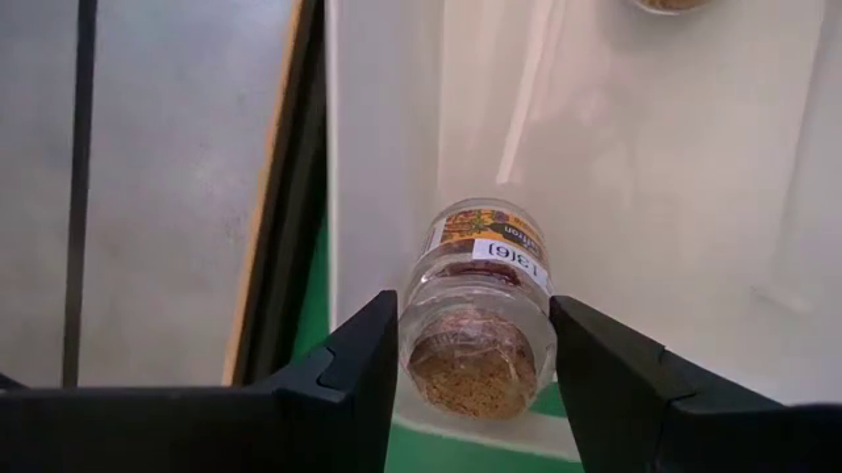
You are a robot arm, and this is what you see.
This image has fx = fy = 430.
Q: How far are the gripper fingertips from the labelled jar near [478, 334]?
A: 1.9 centimetres.
